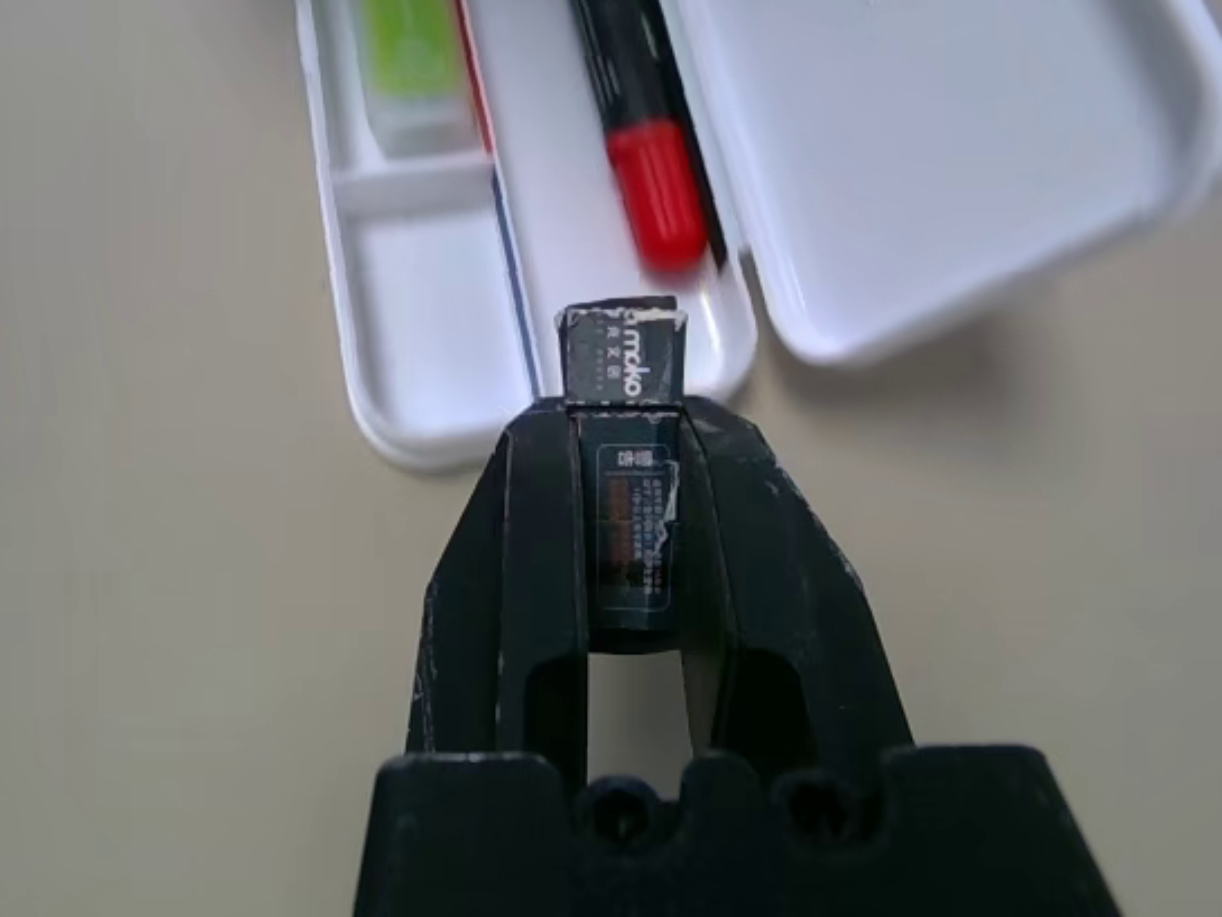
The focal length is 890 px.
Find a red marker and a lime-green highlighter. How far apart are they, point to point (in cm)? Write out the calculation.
Red marker: at (649, 153), depth ≈ 20.1 cm
Lime-green highlighter: at (404, 7), depth ≈ 20.8 cm
Offset in the image plane ≈ 6.8 cm
Depth offset = 20.8 - 20.1 = 0.7 cm
Straight-line distance = √(offset in the image plane² + depth offset²) = √(6.8² + 0.7²) = 6.8 cm
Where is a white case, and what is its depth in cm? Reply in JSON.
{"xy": [949, 133], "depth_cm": 16.3}
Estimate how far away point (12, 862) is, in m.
0.154
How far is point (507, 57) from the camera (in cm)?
21.8
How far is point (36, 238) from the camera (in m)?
0.193
